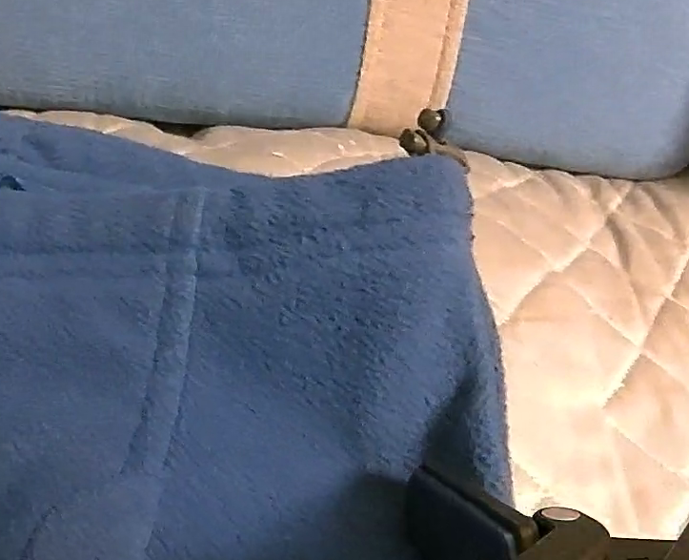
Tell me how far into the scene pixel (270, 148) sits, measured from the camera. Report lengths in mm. Approx. 283 millimetres
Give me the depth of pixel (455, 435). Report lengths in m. Approx. 0.162 metres
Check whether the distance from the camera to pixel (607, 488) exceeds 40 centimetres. No
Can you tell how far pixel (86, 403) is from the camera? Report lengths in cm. Approx. 13.3 centimetres
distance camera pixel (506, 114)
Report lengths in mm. Approx. 317 millimetres
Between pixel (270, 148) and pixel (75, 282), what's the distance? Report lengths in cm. Approx. 13.8 centimetres
